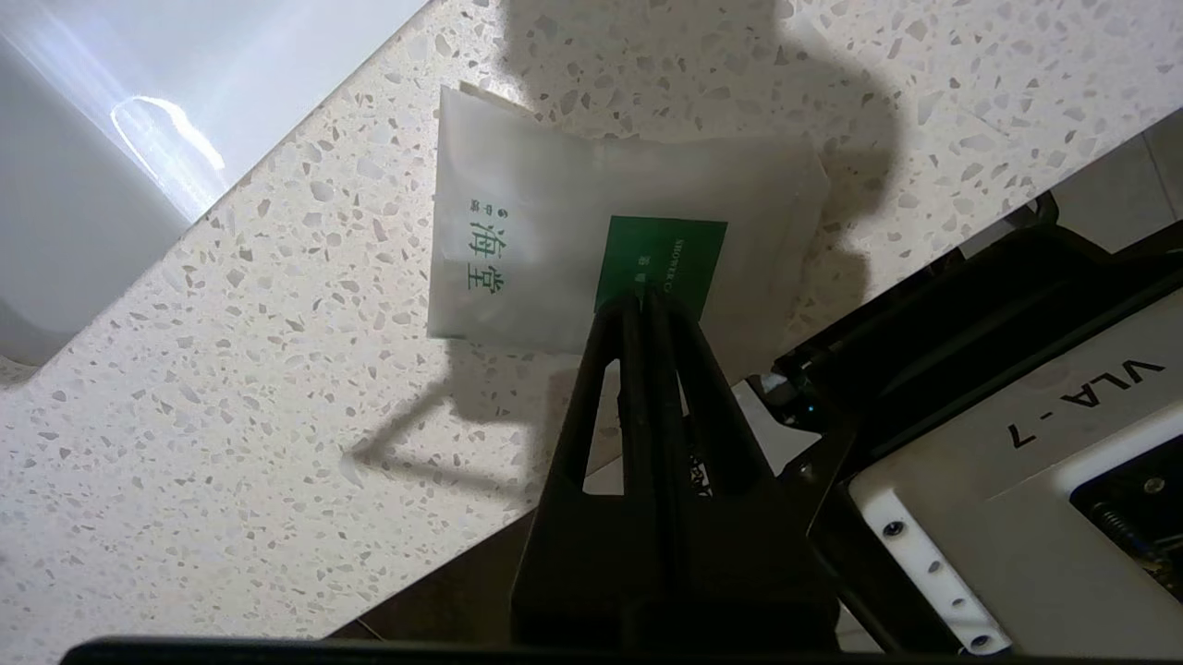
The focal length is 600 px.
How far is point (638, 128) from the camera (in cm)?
14.9
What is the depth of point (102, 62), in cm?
26.5
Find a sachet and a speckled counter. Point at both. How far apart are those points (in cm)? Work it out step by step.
Sachet: at (554, 249), depth ≈ 14.1 cm
Speckled counter: at (232, 444), depth ≈ 19.0 cm
Gap in the image plane ≈ 11.9 cm
Depth gap = 19.0 - 14.1 = 4.9 cm
Distance = sqrt(gap in the image plane^2 + depth gap^2) = sqrt(11.9^2 + 4.9^2) = 12.9 cm
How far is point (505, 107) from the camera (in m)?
0.15
